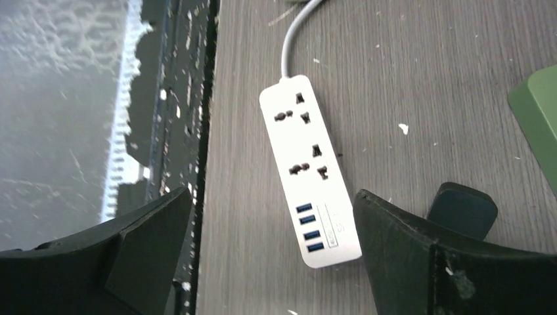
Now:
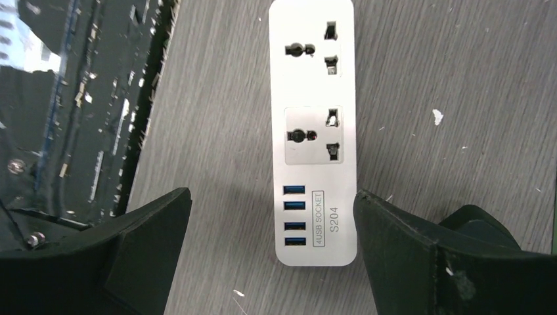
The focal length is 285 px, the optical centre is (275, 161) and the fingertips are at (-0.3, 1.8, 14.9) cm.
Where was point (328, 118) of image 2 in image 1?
[313, 152]
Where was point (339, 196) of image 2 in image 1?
[337, 204]
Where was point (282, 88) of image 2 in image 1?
[278, 142]
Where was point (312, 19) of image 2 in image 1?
[285, 95]
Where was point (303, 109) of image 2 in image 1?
[295, 151]
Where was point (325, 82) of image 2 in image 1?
[304, 129]
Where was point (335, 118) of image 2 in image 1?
[318, 150]
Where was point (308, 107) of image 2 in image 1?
[298, 149]
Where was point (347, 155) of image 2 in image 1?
[334, 172]
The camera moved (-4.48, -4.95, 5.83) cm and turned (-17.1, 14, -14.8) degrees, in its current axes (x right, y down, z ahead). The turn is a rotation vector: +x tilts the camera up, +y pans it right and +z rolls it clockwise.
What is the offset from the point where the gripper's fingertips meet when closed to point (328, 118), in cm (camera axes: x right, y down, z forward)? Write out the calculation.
In image 1: (313, 152)
Lens distortion: small
Without the rotation = (313, 152) rotated by (17.1, -14, 14.8) degrees = (256, 66)
Disparity in x = 256 − 328 = -72 px
Pixels from centre = 256 − 275 = -19 px
Depth = (focal length × move right − pixels from centre × move ahead) / disparity = (285 × (-4.48) − (-19) × 5.83) / (-72) = (-1276.8 − (-110.77)) / (-72) = -1166.03 / (-72) = 16.2 cm
Right of the camera = (x − centre x) × depth / focal length = (328 − 275) × 16.2 / 285 = 3.0 cm
Down from the camera = (y − centre y) × depth / focal length = (118 − 161) × 16.2 / 285 = -2.4 cm
From the fingertips = (right, down, depth) − fingertips = (3.0, -2.4, 16.2) − (-0.3, 1.8, 14.9) = (3.3, -4.2, 1.3) cm
Would the fingertips close on that exact spot? no
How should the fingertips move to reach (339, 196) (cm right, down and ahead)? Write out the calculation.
In image 1: (337, 204)
Lens distortion: small
Without the rotation = (337, 204) rotated by (17.1, -14, 14.8) degrees = (265, 124)
Disparity in x = 265 − 339 = -74 px
Pixels from centre = 265 − 275 = -10 px
Depth = (focal length × move right − pixels from centre × move ahead) / disparity = (285 × (-4.48) − (-10) × 5.83) / (-74) = (-1276.8 − (-58.3)) / (-74) = -1218.5 / (-74) = 16.5 cm
Right of the camera = (x − centre x) × depth / focal length = (339 − 275) × 16.5 / 285 = 3.7 cm
Down from the camera = (y − centre y) × depth / focal length = (196 − 161) × 16.5 / 285 = 2.0 cm
From the fingertips = (right, down, depth) − fingertips = (3.7, 2.0, 16.5) − (-0.3, 1.8, 14.9) = (4.0, 0.2, 1.6) cm
Would the fingertips close on that exact spot? maybe
